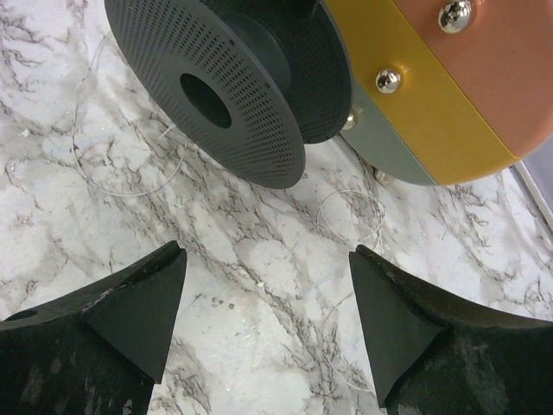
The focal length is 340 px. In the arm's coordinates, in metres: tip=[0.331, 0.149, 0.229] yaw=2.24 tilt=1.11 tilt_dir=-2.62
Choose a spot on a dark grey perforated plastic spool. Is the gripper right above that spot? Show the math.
Dark grey perforated plastic spool: pixel (169, 39)
Going straight down, the gripper lands at: (219, 273)
Offset right in the image ≈ -0.051 m
Offset up in the image ≈ 0.146 m
Image right, in the arm's axes = (cos(yaw), sin(yaw)) = (cos(2.24), sin(2.24)) = (-0.620, 0.784)
Image up, in the arm's axes = (-sin(yaw), cos(yaw)) = (-0.784, -0.620)
Move = offset right · image right + offset up · image up = -0.051 · (-0.620, 0.784) + 0.146 · (-0.784, -0.620) = (-0.083, -0.131) m
Target = tip + move = (0.331, 0.149) + (-0.083, -0.131) = (0.248, 0.018) m
Length of the move = √((-0.083)² + (-0.131)²) = 0.155 m
Lined up (within 0.02 m)? 0.155 ≥ 0.02, so no
